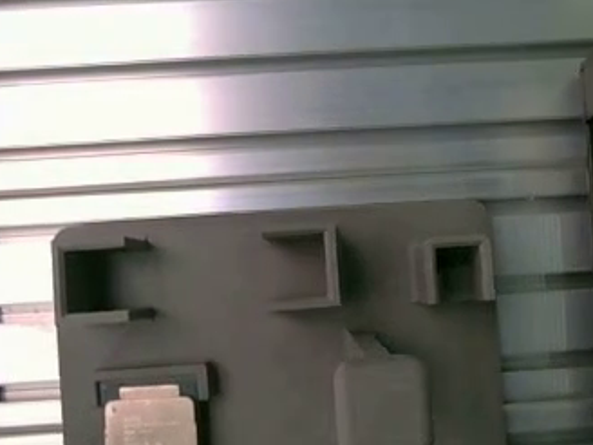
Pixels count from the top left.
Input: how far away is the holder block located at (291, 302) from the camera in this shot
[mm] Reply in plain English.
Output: The camera sees the holder block located at (291, 302) at a depth of 320 millimetres.
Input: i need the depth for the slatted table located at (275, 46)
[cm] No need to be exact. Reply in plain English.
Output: The z-distance from the camera to the slatted table located at (275, 46) is 37 centimetres.
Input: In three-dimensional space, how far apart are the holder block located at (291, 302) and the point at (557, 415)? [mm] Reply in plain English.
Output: The distance from the holder block located at (291, 302) to the point at (557, 415) is 151 millimetres.
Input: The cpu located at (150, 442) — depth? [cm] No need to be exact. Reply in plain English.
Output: From the viewpoint of this photo, the cpu located at (150, 442) is 34 centimetres away.
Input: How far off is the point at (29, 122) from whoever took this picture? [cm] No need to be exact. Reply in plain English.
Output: In camera coordinates, the point at (29, 122) has a depth of 38 centimetres.
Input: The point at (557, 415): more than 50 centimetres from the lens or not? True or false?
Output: false
